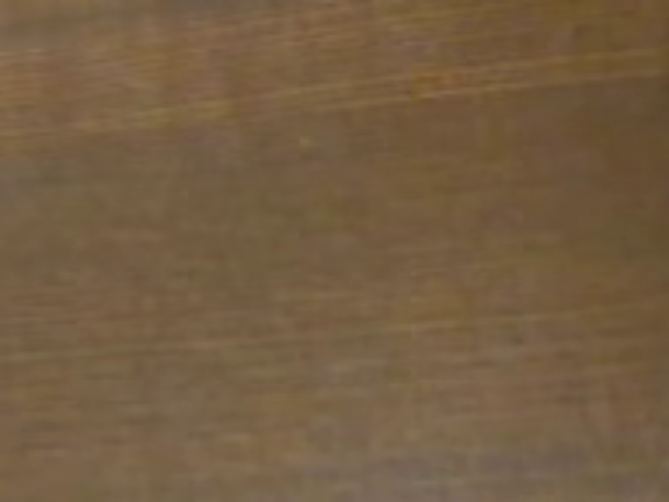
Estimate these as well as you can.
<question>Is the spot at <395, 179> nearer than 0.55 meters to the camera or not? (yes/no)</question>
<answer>Yes</answer>
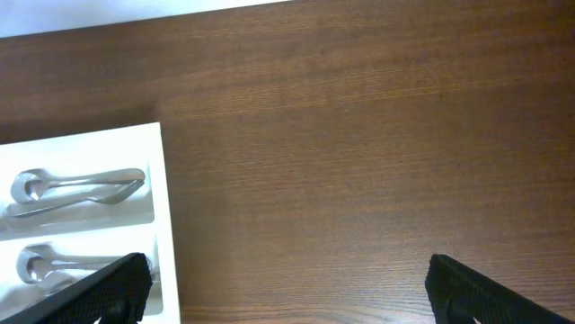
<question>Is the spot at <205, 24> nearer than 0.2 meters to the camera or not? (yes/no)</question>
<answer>No</answer>
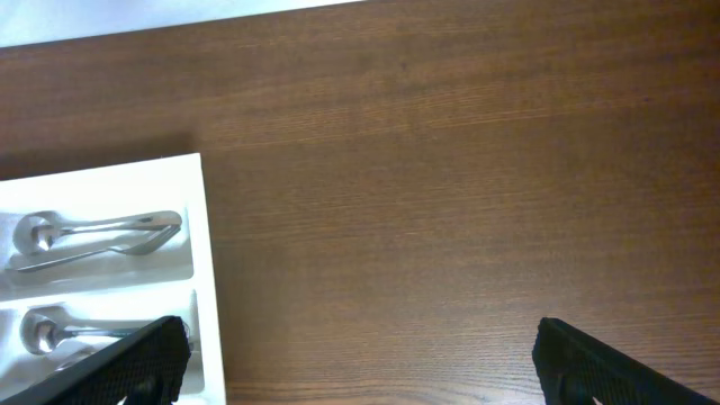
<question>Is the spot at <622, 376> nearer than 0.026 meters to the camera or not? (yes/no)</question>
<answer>No</answer>
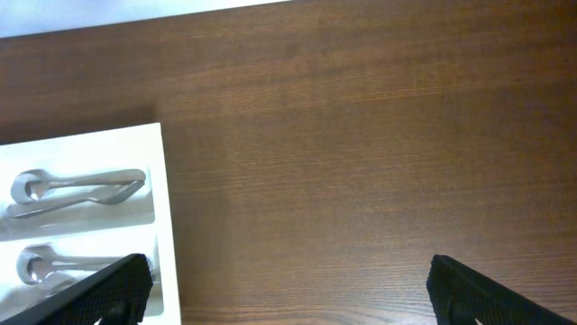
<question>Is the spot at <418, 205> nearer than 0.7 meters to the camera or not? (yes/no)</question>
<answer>Yes</answer>
